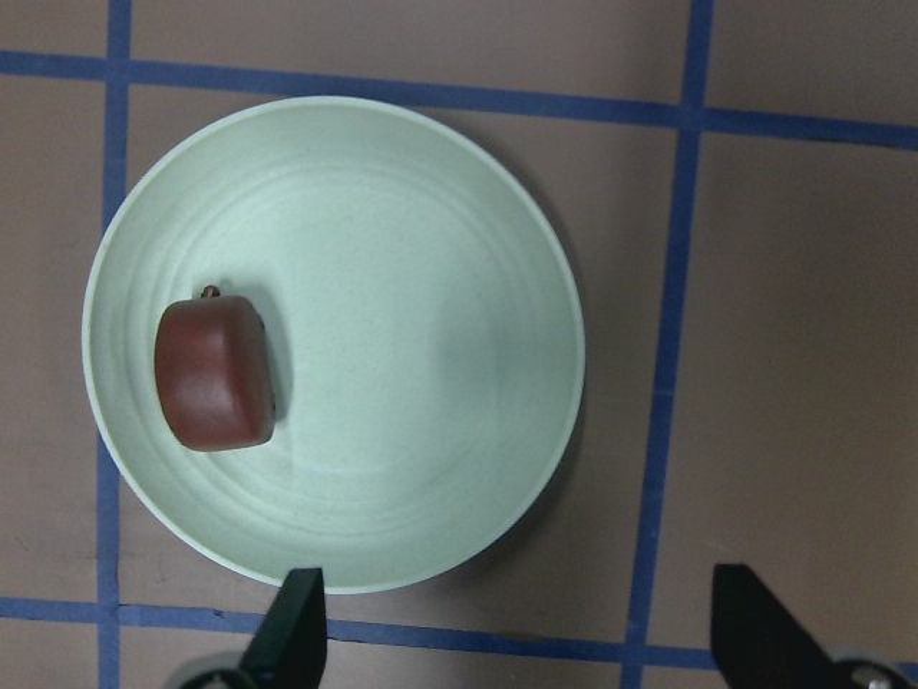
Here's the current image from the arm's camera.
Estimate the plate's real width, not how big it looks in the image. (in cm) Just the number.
19.7
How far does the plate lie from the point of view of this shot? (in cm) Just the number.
28.1
